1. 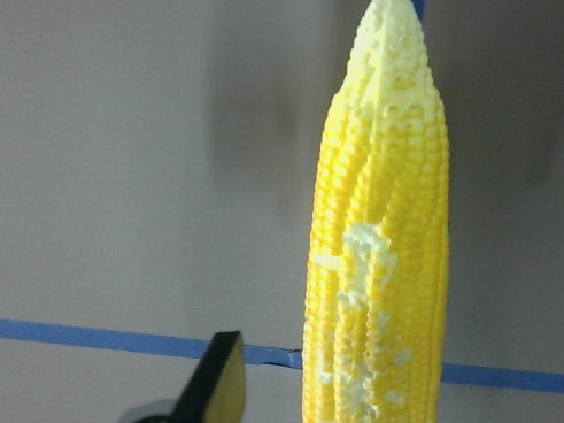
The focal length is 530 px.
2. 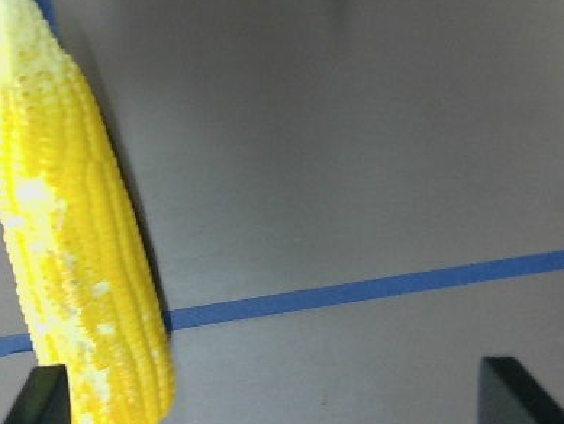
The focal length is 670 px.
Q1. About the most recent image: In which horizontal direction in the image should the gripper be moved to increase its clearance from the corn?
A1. right

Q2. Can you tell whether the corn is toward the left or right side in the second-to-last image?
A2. right

